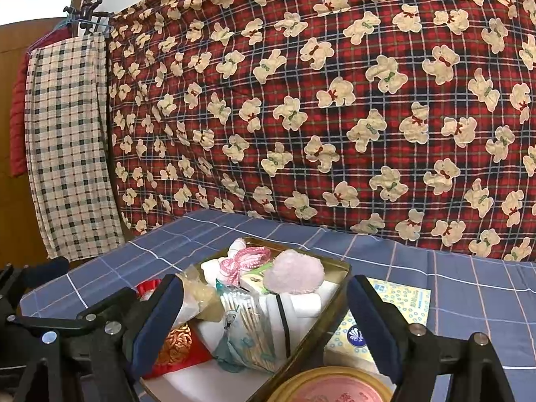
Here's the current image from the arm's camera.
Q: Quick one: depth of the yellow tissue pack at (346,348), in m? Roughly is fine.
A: 0.19 m
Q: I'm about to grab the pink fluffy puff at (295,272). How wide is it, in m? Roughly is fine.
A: 0.07 m
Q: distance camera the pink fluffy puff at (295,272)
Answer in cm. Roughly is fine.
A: 28 cm
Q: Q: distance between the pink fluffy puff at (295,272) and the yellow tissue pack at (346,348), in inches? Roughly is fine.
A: 4 in
